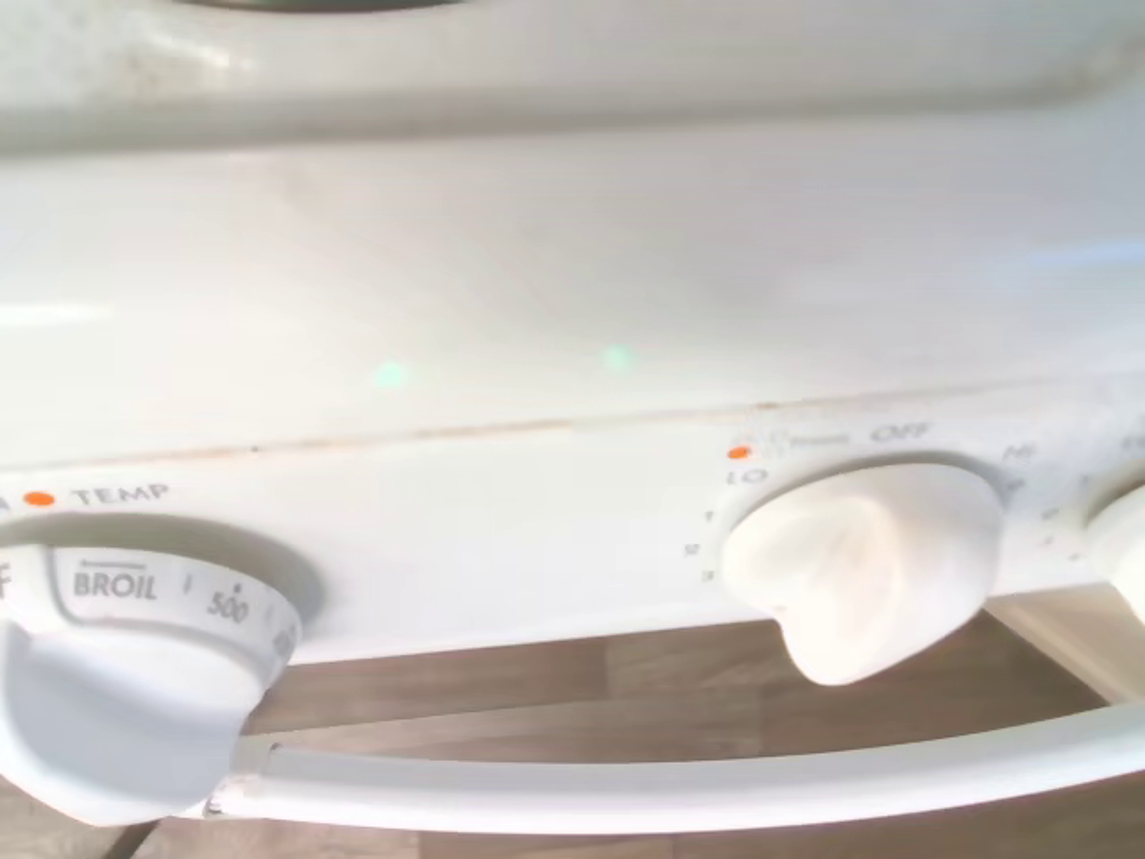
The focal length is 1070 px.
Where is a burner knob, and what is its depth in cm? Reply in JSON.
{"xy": [859, 564], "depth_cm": 17.6}
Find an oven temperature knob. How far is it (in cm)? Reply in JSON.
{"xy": [126, 680], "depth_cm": 16.7}
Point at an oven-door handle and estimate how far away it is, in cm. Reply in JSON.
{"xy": [716, 781], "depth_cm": 28.1}
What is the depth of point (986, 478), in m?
0.190
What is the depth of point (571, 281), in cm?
13.9
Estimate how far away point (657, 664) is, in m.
1.068
